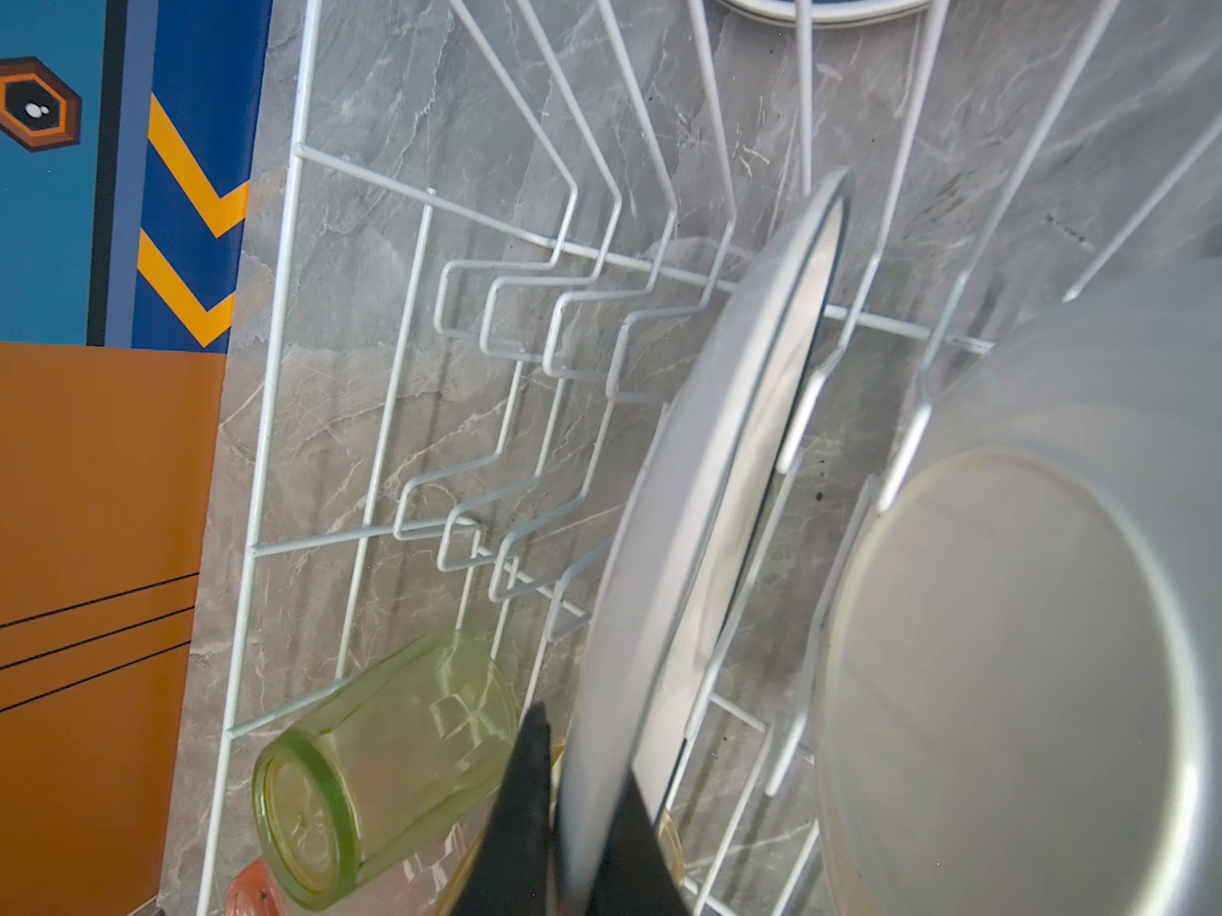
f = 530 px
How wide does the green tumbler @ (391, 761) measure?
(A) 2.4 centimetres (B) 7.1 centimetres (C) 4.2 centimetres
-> B
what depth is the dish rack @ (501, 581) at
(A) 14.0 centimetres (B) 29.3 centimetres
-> B
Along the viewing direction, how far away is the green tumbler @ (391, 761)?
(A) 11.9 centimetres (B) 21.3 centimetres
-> B
